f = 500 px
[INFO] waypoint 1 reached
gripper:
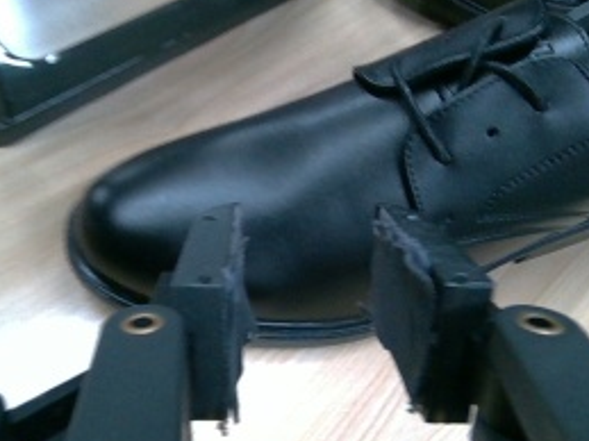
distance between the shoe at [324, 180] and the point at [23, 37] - 19.2 cm
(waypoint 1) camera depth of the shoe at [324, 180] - 19.2 cm
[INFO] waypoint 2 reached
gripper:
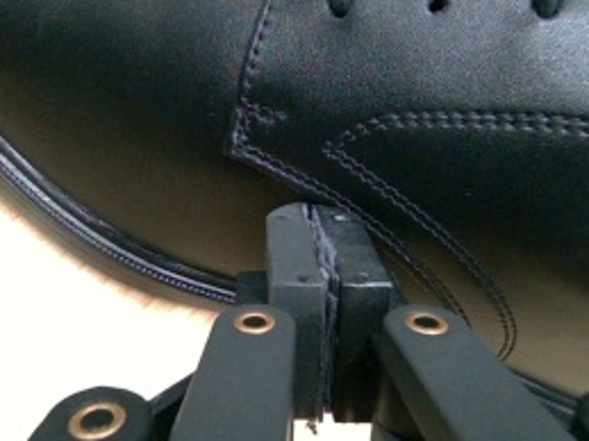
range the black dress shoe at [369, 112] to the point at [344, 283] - 3.3 cm
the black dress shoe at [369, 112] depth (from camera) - 9.3 cm
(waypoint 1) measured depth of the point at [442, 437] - 20.9 cm
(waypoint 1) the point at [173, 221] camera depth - 18.2 cm
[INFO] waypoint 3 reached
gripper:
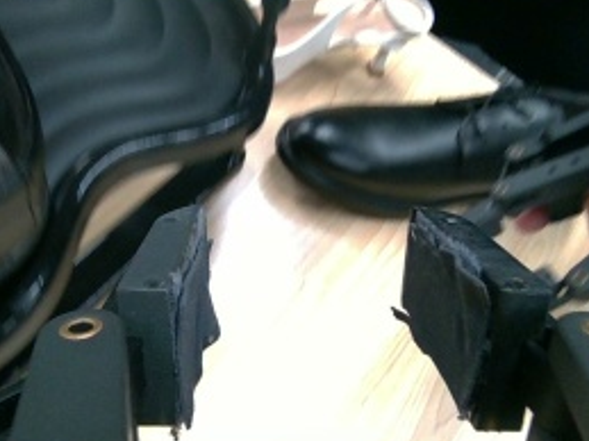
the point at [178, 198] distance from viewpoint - 35.0 cm
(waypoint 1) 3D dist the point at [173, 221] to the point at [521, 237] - 14.7 cm
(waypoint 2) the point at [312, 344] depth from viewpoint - 8.0 cm
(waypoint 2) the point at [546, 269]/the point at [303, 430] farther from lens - the point at [303, 430]
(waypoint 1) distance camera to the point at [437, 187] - 20.0 cm
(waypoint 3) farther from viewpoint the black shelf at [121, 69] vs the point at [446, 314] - the black shelf at [121, 69]
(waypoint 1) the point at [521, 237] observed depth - 21.8 cm
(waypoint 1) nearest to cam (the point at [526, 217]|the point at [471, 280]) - the point at [471, 280]
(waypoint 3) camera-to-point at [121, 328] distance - 7.0 cm
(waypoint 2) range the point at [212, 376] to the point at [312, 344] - 2.3 cm
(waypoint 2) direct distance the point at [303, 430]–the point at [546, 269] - 7.7 cm
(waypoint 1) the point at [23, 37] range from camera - 26.1 cm
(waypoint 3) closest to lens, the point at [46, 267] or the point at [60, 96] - the point at [46, 267]
